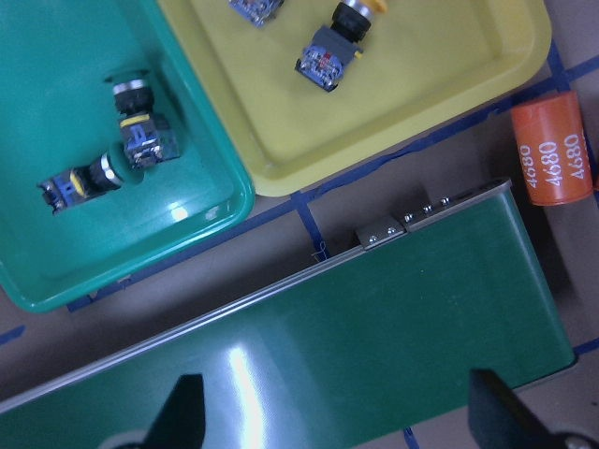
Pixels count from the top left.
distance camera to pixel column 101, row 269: 15 in
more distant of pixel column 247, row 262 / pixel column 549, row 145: Pixel column 247, row 262
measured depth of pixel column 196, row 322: 14 in
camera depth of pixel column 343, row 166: 14 in
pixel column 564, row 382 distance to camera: 16 in
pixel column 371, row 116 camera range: 14 in
